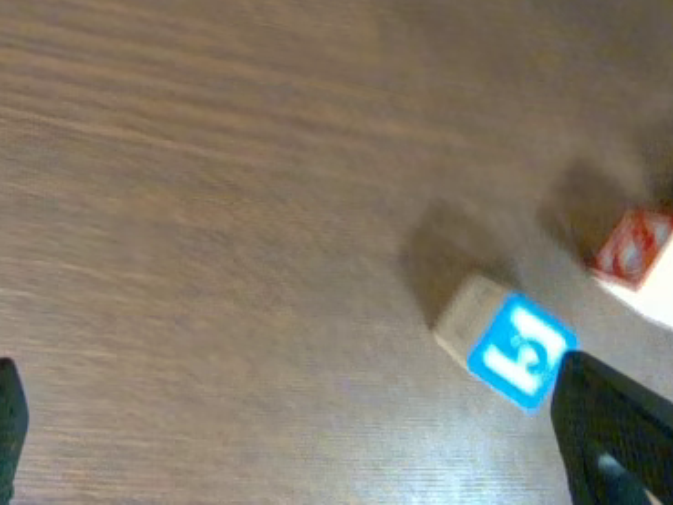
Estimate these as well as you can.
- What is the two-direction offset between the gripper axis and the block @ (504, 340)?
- Move 7.0 cm to the right and 6.2 cm down.
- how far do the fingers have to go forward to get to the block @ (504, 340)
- 8.1 cm forward.
